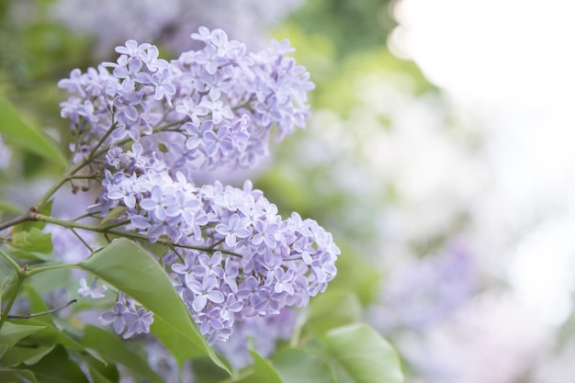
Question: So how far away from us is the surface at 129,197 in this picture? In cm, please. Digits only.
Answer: 54.8

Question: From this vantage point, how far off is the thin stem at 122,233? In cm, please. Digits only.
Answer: 56.9

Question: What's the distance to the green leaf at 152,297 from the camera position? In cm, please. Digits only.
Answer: 53.1

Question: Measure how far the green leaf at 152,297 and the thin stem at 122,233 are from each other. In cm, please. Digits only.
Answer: 5.2

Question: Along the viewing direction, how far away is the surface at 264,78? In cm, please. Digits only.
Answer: 63.0

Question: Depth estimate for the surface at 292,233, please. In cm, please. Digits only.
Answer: 56.8

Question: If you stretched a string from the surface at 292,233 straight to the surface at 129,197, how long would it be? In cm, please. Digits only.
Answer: 8.7

